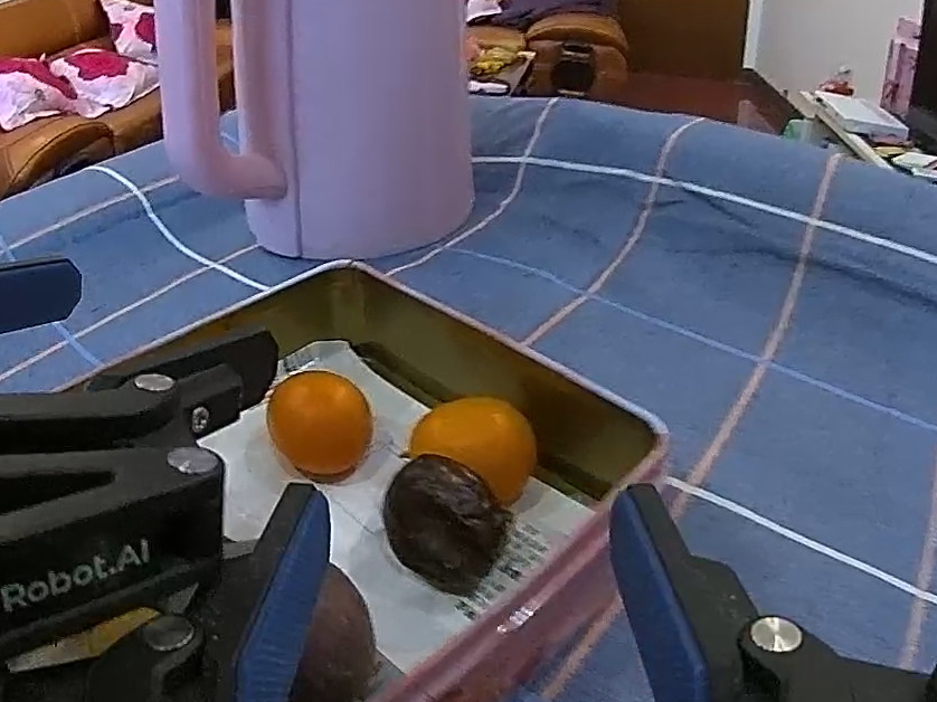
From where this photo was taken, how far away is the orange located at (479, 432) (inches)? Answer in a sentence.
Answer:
The orange located at (479, 432) sits 7.8 inches from the camera.
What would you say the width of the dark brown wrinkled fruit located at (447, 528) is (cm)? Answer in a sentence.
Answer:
Measured across, the dark brown wrinkled fruit located at (447, 528) comes to 3.5 centimeters.
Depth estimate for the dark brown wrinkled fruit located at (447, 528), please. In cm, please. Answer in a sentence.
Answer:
Looking through the camera, the dark brown wrinkled fruit located at (447, 528) is about 17.3 centimeters away.
